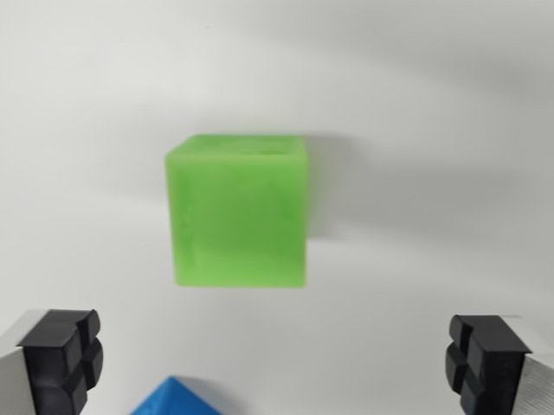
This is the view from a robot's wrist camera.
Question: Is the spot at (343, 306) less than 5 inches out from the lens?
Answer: nope

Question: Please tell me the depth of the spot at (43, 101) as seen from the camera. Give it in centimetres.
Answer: 20.8 centimetres

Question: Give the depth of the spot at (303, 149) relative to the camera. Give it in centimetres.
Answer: 18.0 centimetres

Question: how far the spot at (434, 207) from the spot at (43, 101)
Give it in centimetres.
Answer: 19.6 centimetres

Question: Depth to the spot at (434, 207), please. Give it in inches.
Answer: 8.7 inches

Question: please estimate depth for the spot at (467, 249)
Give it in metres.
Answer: 0.228 metres

